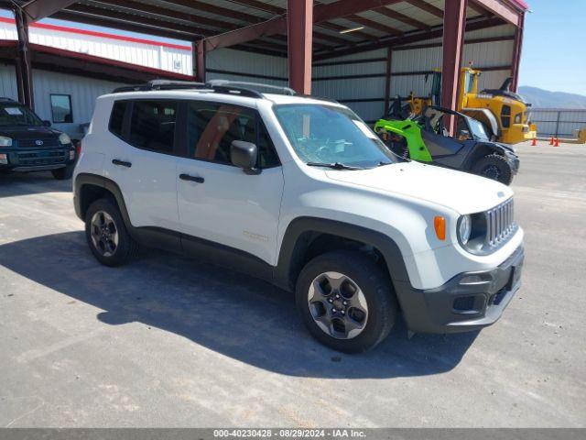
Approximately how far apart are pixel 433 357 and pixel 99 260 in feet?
12.0

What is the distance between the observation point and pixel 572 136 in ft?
120

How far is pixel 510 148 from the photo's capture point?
12.3m

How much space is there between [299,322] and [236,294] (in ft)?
2.66

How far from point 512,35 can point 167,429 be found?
1022 inches

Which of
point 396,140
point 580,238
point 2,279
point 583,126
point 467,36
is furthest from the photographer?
point 583,126

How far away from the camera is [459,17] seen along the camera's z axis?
1496cm

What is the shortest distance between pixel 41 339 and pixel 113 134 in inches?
88.2

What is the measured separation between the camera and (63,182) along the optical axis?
11250 millimetres

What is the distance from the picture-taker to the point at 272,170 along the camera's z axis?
3.67 m

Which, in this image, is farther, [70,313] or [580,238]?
[580,238]

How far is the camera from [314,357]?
3.39m

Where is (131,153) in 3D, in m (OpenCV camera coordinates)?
(-1.59, -0.65, 4.68)

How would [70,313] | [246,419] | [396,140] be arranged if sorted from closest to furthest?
[246,419] < [70,313] < [396,140]

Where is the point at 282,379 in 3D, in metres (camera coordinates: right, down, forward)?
(-0.07, 1.05, 3.12)

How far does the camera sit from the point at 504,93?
18.2 m

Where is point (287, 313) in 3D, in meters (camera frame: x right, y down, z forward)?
(-0.05, 0.80, 4.12)

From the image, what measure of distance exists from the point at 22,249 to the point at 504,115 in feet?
55.2

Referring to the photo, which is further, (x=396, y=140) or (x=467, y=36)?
(x=467, y=36)

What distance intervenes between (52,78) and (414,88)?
62.5 feet

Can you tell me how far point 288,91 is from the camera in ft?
15.2

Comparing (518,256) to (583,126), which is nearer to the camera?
(518,256)

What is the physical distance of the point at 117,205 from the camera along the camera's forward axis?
501 centimetres
